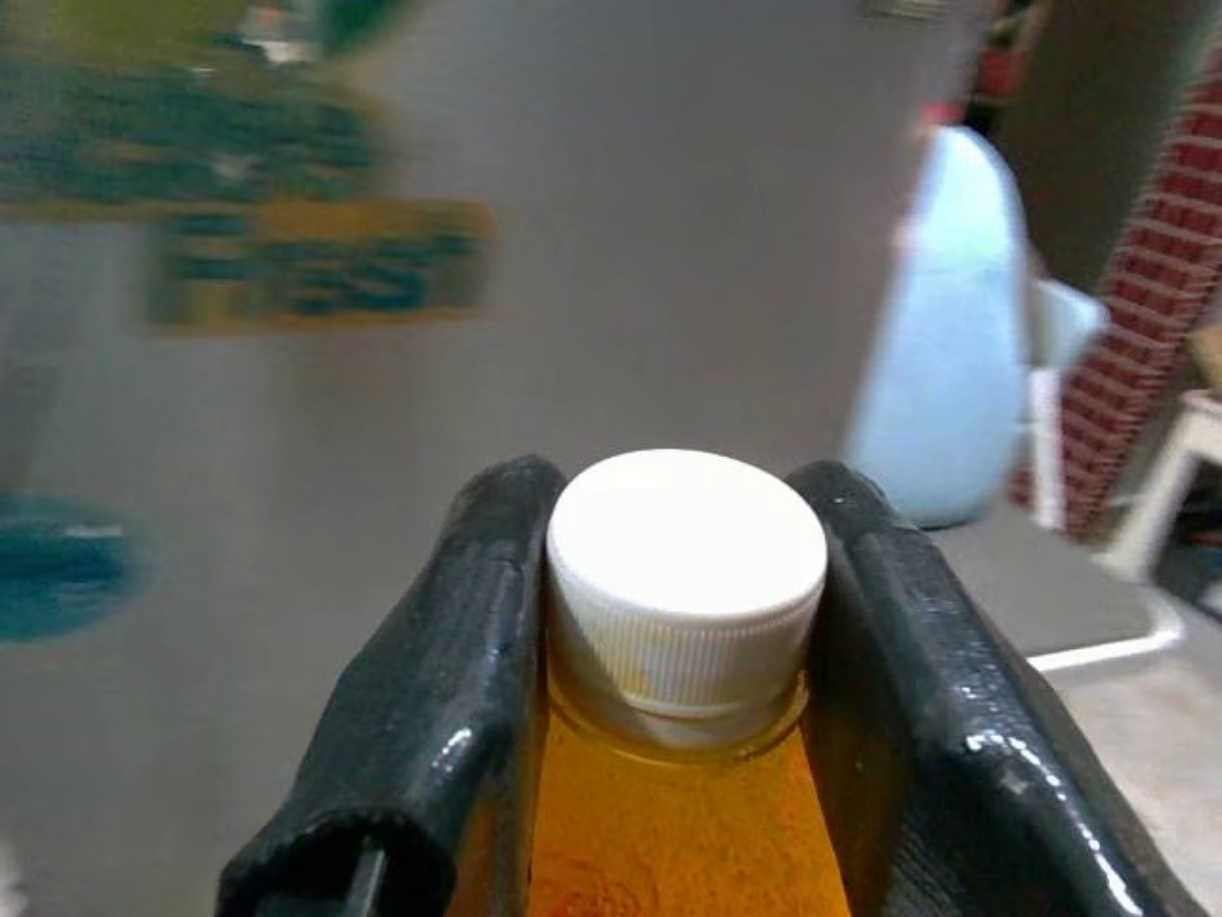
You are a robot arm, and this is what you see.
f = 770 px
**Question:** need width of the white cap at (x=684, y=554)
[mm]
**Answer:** 25mm.

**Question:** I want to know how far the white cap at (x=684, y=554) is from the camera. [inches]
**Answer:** 2.8in.

